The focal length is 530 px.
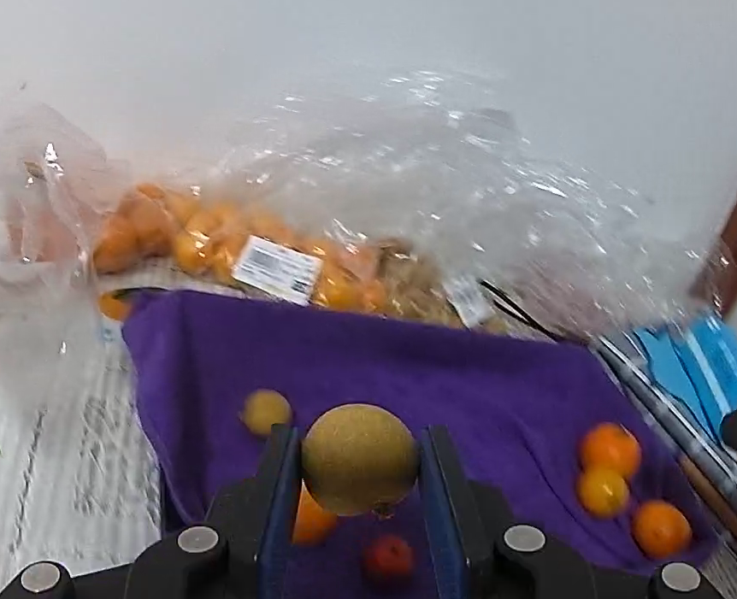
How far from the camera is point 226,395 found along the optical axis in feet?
0.920

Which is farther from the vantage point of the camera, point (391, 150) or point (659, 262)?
point (659, 262)

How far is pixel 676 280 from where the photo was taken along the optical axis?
61.2cm

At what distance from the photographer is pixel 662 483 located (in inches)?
12.24

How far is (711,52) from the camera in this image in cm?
48.7

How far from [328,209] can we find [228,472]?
0.242m

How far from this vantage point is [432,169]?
0.454 meters

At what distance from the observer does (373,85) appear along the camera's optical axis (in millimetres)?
426

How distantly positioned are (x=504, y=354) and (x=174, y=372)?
0.794 ft

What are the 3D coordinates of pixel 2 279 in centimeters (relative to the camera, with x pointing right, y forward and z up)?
(-21.0, 24.8, 1.2)

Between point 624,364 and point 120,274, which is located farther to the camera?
point 624,364

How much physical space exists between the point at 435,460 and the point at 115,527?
168 millimetres

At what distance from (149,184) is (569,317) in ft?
1.273

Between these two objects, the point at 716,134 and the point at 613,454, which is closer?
the point at 613,454

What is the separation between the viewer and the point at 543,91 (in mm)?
473

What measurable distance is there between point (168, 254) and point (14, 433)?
200 mm

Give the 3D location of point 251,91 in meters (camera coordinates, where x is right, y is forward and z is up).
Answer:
(-0.096, 0.402, 0.171)

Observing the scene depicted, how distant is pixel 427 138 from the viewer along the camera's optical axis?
1.479 feet

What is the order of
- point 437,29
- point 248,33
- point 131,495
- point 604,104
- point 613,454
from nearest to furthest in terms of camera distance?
point 131,495 < point 613,454 < point 248,33 < point 437,29 < point 604,104

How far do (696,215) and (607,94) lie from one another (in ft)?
0.860

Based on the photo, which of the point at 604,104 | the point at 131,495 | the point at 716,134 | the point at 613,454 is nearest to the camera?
the point at 131,495

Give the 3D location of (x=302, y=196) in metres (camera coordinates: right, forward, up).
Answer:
(-0.053, 0.416, 0.083)

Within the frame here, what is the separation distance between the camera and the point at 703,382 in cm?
43.7
